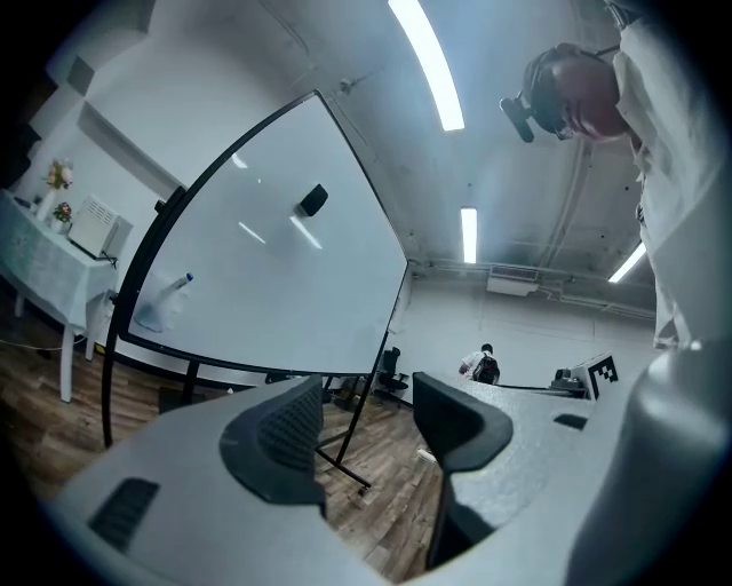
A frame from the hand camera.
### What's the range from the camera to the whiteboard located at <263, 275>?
0.44 m

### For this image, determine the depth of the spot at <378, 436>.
1.71 m

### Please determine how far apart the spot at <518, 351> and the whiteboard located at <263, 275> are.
4.30 m

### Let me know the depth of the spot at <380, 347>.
1.19 m

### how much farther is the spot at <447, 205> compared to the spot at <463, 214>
0.56 m

